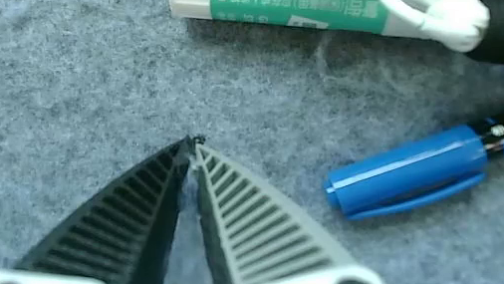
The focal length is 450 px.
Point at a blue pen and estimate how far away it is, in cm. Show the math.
Location: (404, 178)
Opposite edges: (420, 140), (441, 198)
Size in the image = sqrt((441 - 420)**2 + (198 - 140)**2) = 62 px
Real size ~ 1.6 cm
Depth = focal length * real size / size in the image = 450 * 1.6 / 62 = 11.6 cm
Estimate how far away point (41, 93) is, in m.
0.151
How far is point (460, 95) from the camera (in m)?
0.126
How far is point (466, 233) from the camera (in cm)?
12.2
